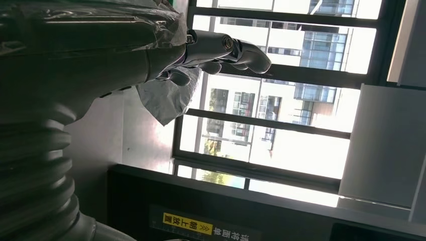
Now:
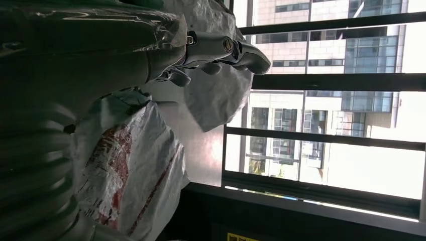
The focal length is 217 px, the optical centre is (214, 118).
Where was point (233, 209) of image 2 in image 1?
[170, 193]
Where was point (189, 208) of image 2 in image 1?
[129, 191]
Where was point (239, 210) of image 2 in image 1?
[176, 194]
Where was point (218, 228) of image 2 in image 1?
[156, 210]
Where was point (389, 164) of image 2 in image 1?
[326, 149]
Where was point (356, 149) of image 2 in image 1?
[302, 135]
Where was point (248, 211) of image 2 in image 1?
[184, 195]
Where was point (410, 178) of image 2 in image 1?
[339, 161]
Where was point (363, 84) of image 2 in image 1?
[314, 76]
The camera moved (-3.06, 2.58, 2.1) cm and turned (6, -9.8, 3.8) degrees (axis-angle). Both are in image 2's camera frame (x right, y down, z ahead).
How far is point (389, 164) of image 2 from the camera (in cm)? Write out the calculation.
In image 1: (326, 149)
Lens distortion: small
Without the rotation = (326, 149) rotated by (-6, 9.8, -3.8) degrees = (384, 168)
Disparity in x = 384 - 389 = -5 px, too small to triangulate
Depth ≈ 157.1 cm
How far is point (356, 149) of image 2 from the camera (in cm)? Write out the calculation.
In image 1: (302, 135)
Lens distortion: small
Without the rotation = (302, 135) rotated by (-6, 9.8, -3.8) degrees = (352, 153)
Disparity in x = 352 - 356 = -4 px, too small to triangulate
Depth ≈ 164.6 cm
